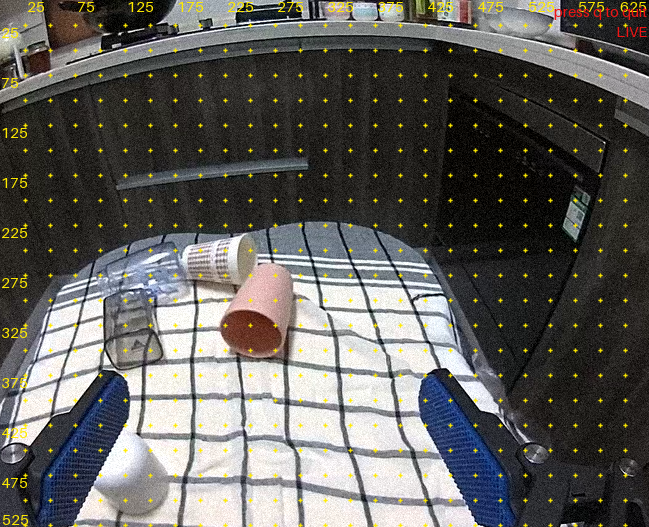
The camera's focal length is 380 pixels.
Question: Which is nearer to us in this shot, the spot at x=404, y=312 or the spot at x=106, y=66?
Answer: The spot at x=404, y=312.

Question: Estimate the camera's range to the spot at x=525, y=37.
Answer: 71.1 cm or so.

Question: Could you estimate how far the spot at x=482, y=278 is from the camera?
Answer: I'd estimate 90.2 cm.

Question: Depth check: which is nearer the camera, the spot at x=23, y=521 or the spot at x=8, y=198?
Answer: The closer one is the spot at x=23, y=521.

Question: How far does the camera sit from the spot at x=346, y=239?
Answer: Its depth is about 62.4 cm.

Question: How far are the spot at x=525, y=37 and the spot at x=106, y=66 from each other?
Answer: Just about 107.3 cm.

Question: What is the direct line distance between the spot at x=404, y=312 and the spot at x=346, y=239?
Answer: That's roughly 18.6 cm.

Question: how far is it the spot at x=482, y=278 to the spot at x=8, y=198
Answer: The distance is about 143.3 cm.

